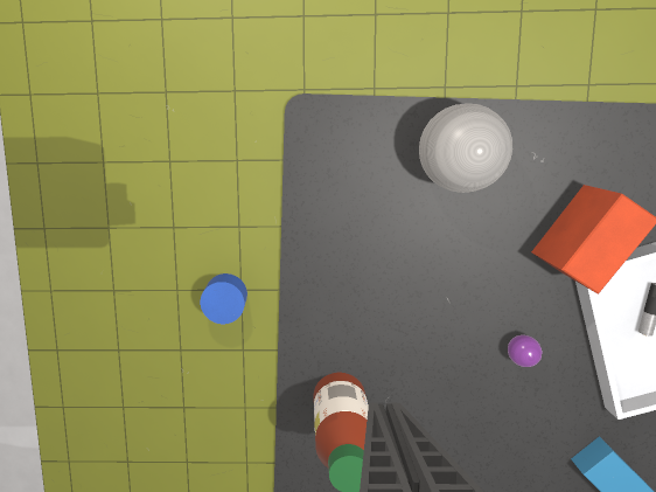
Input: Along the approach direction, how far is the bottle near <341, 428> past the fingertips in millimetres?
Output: ~204 millimeters.
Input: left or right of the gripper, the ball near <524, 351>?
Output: Right.
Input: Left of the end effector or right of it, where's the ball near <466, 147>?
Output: Right.
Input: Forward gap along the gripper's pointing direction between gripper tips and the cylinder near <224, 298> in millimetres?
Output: ~259 millimeters.
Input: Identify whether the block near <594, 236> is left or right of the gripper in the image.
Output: Right.
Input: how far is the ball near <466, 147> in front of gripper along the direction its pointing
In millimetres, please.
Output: ~207 millimeters.
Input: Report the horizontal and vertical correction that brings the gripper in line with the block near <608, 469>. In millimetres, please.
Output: Right 248 millimeters and down 200 millimeters.
